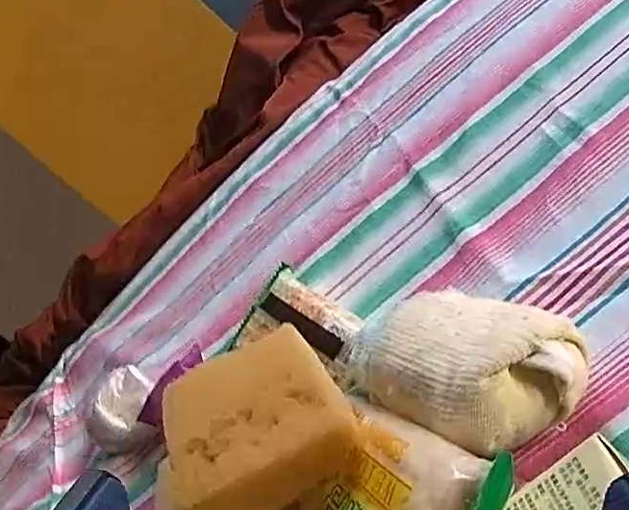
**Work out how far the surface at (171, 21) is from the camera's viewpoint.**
Its depth is about 85.3 cm.

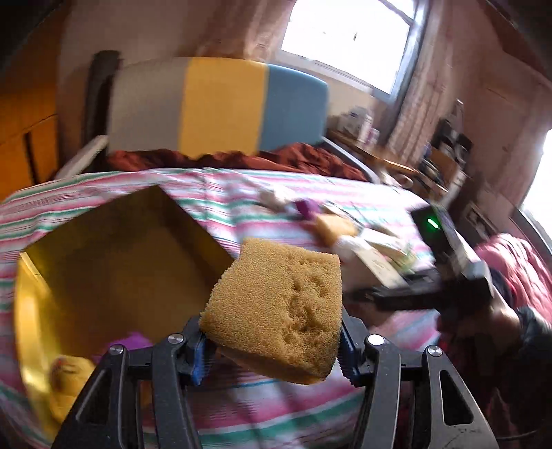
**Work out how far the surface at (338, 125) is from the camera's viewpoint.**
Its depth is about 133.9 cm.

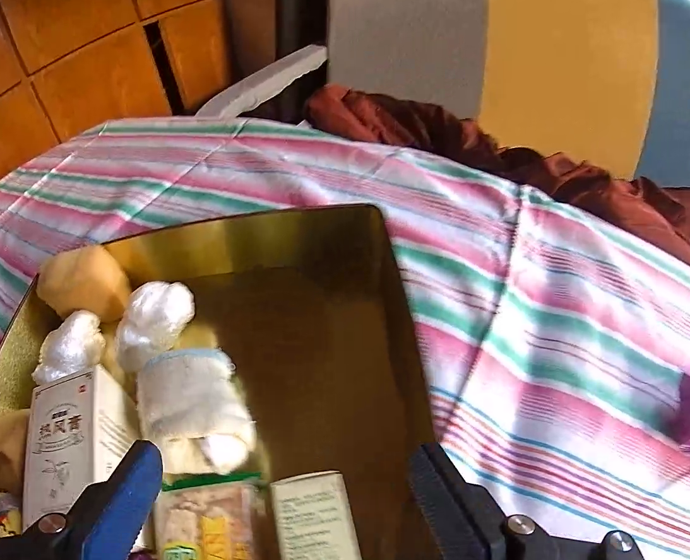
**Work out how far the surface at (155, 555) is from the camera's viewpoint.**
Its depth is about 14.1 cm.

